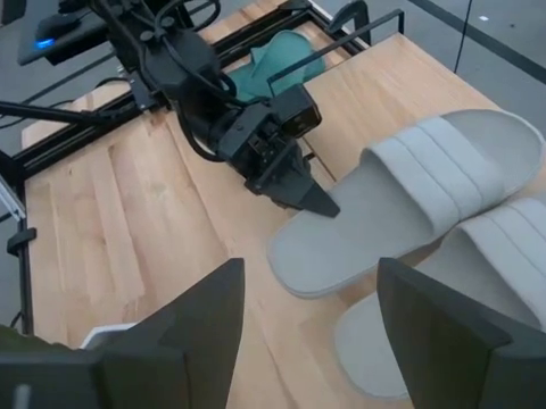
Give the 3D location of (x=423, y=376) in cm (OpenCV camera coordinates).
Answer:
(3.3, 3.8, 7.9)

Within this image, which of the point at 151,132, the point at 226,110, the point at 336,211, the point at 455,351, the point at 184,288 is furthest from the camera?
the point at 151,132

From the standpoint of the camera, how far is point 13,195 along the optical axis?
0.74m

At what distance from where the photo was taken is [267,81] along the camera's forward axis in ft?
2.07

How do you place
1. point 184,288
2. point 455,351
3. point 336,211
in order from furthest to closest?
point 184,288 → point 336,211 → point 455,351

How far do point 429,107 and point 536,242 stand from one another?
215 mm

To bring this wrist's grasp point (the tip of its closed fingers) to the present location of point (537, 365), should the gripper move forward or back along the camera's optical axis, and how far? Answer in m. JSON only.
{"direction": "back", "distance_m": 0.060}

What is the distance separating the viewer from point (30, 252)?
68.9 centimetres

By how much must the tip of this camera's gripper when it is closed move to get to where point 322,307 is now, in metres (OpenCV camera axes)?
(0.052, 0.116, 0.372)

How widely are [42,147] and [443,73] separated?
809 millimetres

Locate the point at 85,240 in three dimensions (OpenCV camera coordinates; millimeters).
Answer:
(-335, 64, 665)

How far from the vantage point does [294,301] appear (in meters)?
0.49

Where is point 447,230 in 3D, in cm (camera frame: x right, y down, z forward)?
(14.4, 2.1, 29.8)

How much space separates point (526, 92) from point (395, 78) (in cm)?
141.7

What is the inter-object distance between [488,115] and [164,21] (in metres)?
0.32

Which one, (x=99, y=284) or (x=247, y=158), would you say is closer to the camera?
(x=247, y=158)

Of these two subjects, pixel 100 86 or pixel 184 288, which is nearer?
pixel 184 288

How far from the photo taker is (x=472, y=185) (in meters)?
0.29

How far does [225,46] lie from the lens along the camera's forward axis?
0.83 m

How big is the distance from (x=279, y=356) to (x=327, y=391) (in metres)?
0.07

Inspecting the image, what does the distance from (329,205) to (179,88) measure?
6.91 inches

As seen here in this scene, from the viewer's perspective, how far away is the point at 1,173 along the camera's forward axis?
76.4 centimetres

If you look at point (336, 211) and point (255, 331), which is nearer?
point (336, 211)

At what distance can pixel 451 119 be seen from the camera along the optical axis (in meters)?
0.34

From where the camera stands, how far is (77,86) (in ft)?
8.40

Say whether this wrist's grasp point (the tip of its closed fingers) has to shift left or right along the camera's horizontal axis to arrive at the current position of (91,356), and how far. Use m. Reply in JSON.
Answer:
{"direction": "left", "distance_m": 0.030}

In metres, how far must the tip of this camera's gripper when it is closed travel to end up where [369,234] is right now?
0.23
